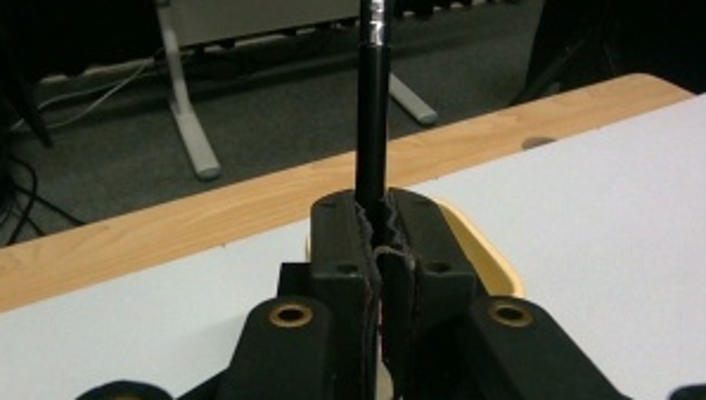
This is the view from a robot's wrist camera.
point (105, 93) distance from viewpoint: 187.3 centimeters
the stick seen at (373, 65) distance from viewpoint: 10.3 centimeters
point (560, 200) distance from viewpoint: 45.3 centimeters
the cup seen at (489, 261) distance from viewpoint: 24.3 centimeters
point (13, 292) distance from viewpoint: 38.0 centimeters
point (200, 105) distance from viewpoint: 184.8 centimeters
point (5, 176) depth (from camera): 140.1 centimeters
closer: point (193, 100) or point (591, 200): point (591, 200)
